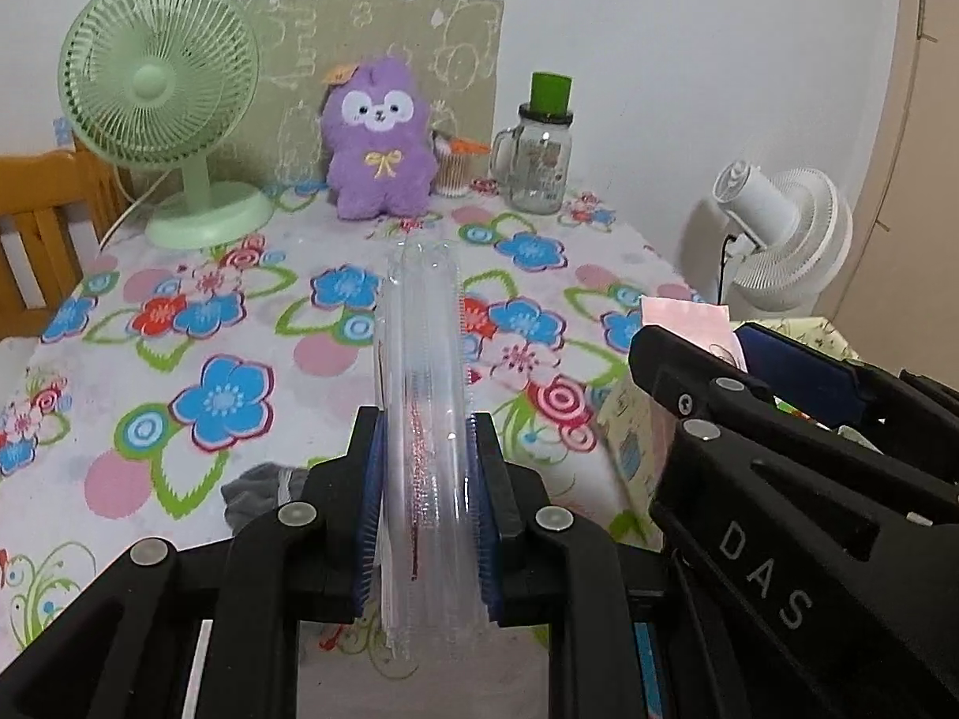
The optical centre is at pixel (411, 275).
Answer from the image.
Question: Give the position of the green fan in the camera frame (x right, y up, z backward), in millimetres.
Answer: (-244, 221, -368)

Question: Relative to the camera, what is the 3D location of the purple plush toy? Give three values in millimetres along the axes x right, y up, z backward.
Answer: (-46, 157, -573)

